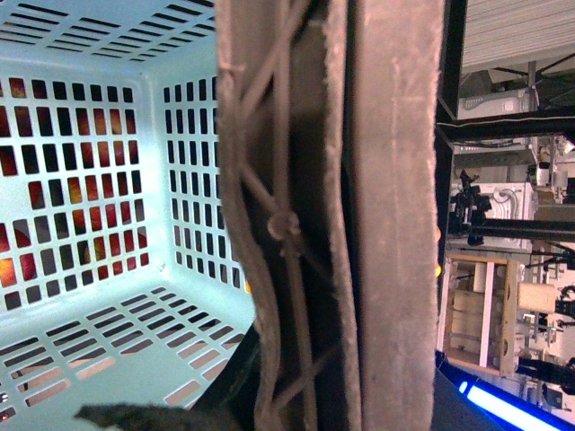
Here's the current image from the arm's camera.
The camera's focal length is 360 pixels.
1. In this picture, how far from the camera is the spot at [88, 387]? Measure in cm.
Maybe 23.1 cm.
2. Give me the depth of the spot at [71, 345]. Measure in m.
0.266 m.
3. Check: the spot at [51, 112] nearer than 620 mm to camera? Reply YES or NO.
YES
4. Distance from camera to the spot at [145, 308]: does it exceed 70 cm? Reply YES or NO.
NO
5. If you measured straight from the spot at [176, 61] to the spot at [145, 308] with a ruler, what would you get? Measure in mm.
Close to 210 mm.
